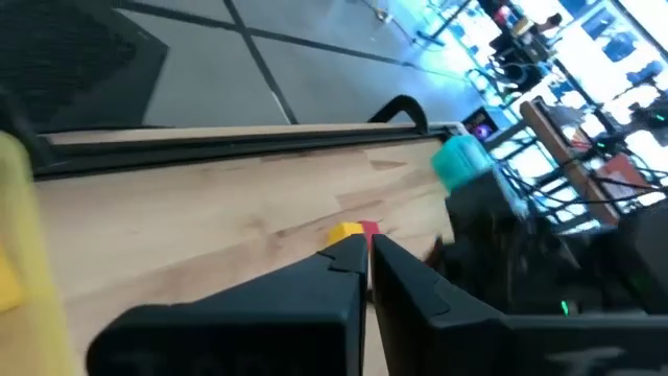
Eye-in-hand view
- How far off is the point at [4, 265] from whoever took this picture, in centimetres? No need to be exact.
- 21 centimetres.
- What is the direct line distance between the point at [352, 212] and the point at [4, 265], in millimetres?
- 339 millimetres.
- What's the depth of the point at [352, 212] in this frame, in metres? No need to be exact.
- 0.46 metres.
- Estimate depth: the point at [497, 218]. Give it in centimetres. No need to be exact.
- 20 centimetres.
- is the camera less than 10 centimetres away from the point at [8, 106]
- No.
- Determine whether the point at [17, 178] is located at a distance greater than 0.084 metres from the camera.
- Yes.
